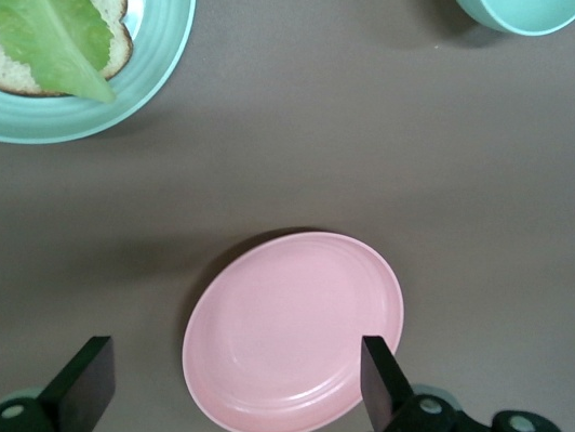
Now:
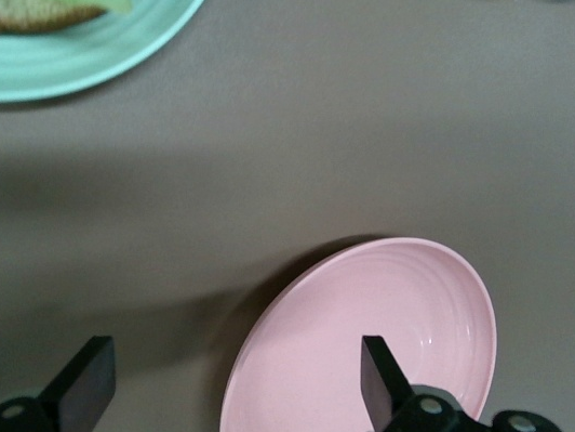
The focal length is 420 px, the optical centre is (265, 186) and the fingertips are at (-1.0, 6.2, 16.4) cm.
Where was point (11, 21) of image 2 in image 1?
[49, 92]
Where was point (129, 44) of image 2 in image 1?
[124, 101]
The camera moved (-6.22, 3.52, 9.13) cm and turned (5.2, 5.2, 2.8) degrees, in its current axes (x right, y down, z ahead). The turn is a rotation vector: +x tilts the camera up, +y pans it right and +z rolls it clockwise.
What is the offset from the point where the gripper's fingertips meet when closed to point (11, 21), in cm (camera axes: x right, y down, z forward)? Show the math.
Match in image 1: (49, 92)
Lens distortion: small
With the camera's turn undone = (49, 92) rotated by (-5.2, -5.2, -2.8) degrees = (-2, 139)
Parallax in y = 139 − 21 = 118 px
Pixels from centre = 139 − 186 = -47 px
Depth = (focal length × move down − pixels from centre × move ahead) ÷ parallax = (420 × 3.52 − (-47) × 9.13) ÷ 118 = (1478.4 − (-429.11)) ÷ 118 = 1907.51 ÷ 118 = 16.2 cm
Right of the camera ≈ -9.9 cm
Down from the camera ≈ -6.5 cm
Offset = (right, down, depth) − fingertips = (-9.9, -6.5, 16.2) − (-1.0, 6.2, 16.4) = (-8.9, -12.7, -0.2) cm
Between the fingers? no
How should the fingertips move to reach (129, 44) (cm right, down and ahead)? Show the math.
Match in image 1: (124, 101)
Lens distortion: small
With the camera's turn undone = (124, 101) rotated by (-5.2, -5.2, -2.8) degrees = (79, 146)
Parallax in y = 146 − 44 = 102 px
Pixels from centre = 146 − 186 = -40 px
Depth = (focal length × move down − pixels from centre × move ahead) ÷ parallax = (420 × 3.52 − (-40) × 9.13) ÷ 102 = (1478.4 − (-365.2)) ÷ 102 = 1843.6 ÷ 102 = 18.1 cm
Right of the camera = (x − centre x) × depth ÷ focal length = (129 − 265) × 18.1 ÷ 420 = -5.9 cm
Down from the camera = (y − centre y) × depth ÷ focal length = (44 − 186) × 18.1 ÷ 420 = -6.1 cm
Offset = (right, down, depth) − fingertips = (-5.9, -6.1, 18.1) − (-1.0, 6.2, 16.4) = (-4.9, -12.3, 1.7) cm
Between the fingers? no
